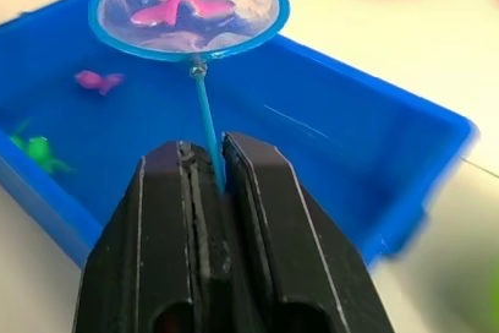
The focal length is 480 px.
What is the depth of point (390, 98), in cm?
27.9
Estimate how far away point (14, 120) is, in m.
0.356
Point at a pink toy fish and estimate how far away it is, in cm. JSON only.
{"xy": [89, 80], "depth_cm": 37.4}
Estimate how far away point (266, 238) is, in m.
0.063
